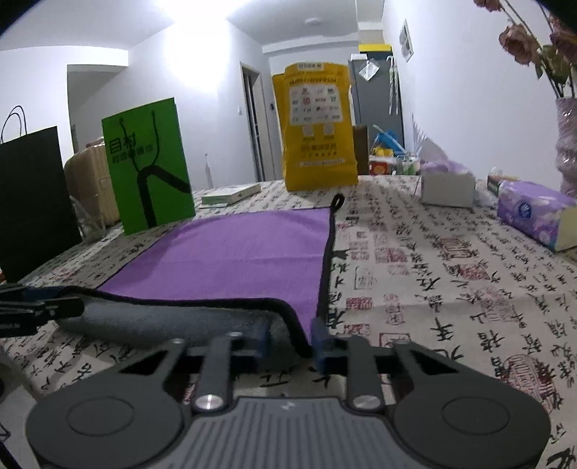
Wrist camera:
Please report the distance between the lens and the surface at (258, 63). It's 3548 mm away.
Depth of the surface at (77, 227) from the viewer? Its depth is about 524 mm.
is the surface at (190, 161) closer than 4000 mm to the camera
True or false? True
Determine the distance from the surface at (77, 227) to the surface at (190, 161). 2670 mm
Compare the depth of the surface at (183, 90) and the surface at (313, 162). Which is farther? the surface at (183, 90)
Camera distance of the surface at (186, 321)? The camera is 171 mm from the surface at (186, 321).
Estimate how far the surface at (186, 321) lies from the surface at (501, 270) in the physical scene. My estimate is 296 mm.
How far is the surface at (258, 63) away from the surface at (183, 90)? About 1776 mm.
